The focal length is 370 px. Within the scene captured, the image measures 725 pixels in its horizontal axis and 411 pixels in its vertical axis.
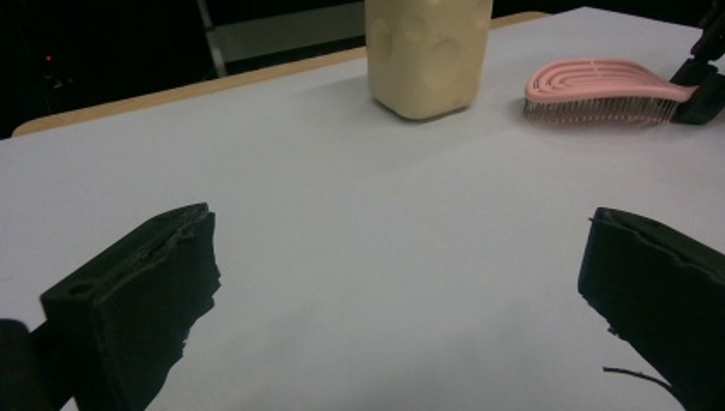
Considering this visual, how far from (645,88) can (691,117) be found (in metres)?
0.048

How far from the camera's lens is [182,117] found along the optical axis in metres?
0.354

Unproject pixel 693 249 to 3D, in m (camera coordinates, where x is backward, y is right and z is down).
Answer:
(-0.067, 0.060, 0.008)

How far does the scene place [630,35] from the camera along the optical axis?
1.579ft

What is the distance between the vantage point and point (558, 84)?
300mm

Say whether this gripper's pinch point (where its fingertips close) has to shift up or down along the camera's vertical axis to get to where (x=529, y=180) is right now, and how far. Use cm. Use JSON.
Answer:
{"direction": "up", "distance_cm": 2.5}

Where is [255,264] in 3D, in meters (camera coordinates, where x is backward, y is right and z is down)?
(-0.206, -0.059, 0.032)

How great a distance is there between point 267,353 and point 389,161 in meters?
0.162

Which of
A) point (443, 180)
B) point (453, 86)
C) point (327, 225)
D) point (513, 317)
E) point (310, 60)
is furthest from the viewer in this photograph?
point (310, 60)

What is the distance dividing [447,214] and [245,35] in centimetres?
166.8

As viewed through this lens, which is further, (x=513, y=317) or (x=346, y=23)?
(x=346, y=23)

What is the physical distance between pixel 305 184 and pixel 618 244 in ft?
0.679

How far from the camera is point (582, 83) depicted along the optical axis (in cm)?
29.8

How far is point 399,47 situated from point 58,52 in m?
1.652

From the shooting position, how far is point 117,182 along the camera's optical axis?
274 millimetres

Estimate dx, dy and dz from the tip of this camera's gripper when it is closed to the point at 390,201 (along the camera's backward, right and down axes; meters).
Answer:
(-0.129, 0.009, -0.011)

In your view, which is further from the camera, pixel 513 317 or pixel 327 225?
pixel 327 225

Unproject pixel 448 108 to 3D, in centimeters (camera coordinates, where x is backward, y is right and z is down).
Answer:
(-32.4, 7.5, -8.5)

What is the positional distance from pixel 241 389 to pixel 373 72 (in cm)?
27.1

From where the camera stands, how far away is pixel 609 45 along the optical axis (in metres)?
0.456

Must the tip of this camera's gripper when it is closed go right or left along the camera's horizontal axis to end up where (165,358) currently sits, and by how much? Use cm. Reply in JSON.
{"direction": "left", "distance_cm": 4.7}

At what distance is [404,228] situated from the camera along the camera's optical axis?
22.2 centimetres

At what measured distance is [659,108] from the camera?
0.302 metres

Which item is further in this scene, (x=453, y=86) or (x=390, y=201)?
(x=453, y=86)

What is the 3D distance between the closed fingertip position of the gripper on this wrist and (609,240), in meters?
0.055

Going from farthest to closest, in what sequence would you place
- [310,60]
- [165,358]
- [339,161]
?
[310,60] → [339,161] → [165,358]

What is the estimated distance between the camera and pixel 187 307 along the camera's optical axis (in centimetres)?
7.6
